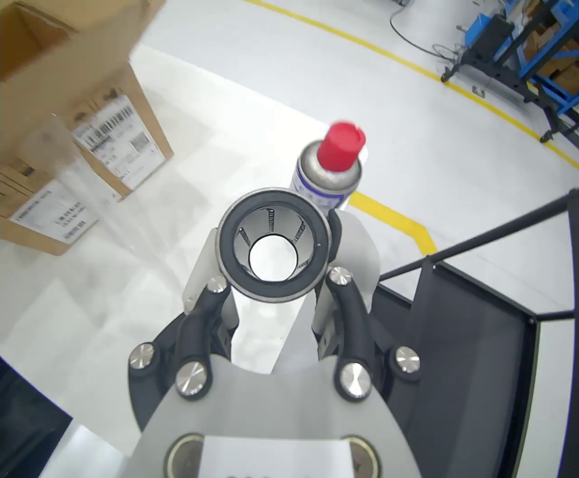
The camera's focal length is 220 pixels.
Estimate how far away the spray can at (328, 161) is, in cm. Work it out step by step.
Actual size ≈ 5.8 cm
Edge pixels: (307, 145), (358, 183)
Apparent size = sqrt((358 - 307)^2 + (183 - 145)^2) = 64 px
Distance = focal length * actual size / apparent size = 220 * 5.8 / 64 = 19.9 cm
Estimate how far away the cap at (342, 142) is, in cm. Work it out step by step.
Actual size ≈ 4.0 cm
Edge pixels: (328, 169), (353, 124)
Apparent size = sqrt((353 - 328)^2 + (169 - 124)^2) = 51 px
Distance = focal length * actual size / apparent size = 220 * 4.0 / 51 = 17.3 cm
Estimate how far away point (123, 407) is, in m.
0.248
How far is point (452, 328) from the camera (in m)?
0.521
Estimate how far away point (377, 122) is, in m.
1.346
